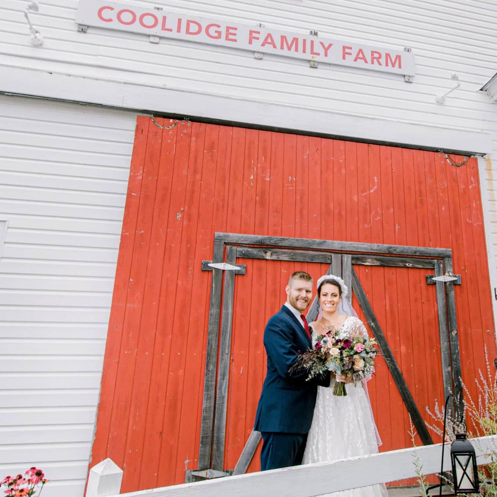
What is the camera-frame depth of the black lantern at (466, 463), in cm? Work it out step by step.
Edges: (460, 434), (467, 493)
Real size across the view ≈ 34.8 cm
Apparent size = √((467 - 460)² + (493 - 434)²) = 59 px
Focal length ≈ 520 px
Depth = focal length · real size / apparent size = 520 · 34.8 / 59 = 306.7 cm
